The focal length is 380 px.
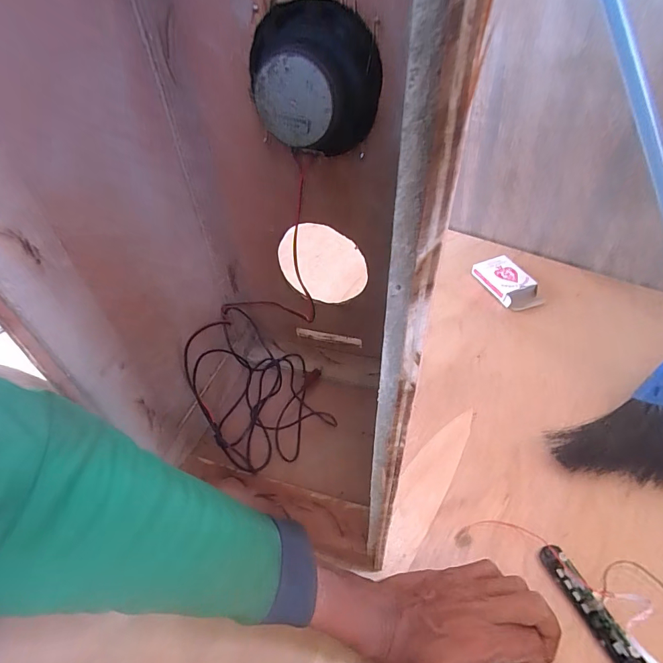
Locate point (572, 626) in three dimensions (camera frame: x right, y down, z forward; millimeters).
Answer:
(214, 262, 341)

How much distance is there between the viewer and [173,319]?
40.9 cm

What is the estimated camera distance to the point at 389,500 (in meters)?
0.253

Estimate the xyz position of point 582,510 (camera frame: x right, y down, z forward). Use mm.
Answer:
(267, 190, 409)

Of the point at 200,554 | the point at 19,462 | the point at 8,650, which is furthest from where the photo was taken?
the point at 8,650

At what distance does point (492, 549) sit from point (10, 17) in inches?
21.89

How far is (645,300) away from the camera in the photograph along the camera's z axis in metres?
0.618

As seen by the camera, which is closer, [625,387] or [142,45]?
[142,45]

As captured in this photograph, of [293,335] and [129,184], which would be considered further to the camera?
[293,335]

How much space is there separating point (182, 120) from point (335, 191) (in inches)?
6.09

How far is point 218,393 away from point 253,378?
5.0cm

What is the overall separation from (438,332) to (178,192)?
41.8 cm

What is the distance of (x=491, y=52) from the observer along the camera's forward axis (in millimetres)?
570

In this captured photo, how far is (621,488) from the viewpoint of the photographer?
418mm

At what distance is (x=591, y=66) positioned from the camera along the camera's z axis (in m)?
0.524

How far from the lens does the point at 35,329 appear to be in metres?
0.256

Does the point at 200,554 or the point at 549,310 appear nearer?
the point at 200,554

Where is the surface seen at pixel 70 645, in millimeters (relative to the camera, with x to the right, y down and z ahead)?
(-239, 287, 352)

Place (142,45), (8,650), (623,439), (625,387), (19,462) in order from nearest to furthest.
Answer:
(19,462), (142,45), (8,650), (623,439), (625,387)

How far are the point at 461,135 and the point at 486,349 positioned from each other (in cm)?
52.4

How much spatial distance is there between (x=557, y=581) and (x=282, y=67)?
0.507m

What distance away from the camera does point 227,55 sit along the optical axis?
33.5cm

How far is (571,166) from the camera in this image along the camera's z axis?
24.15 inches
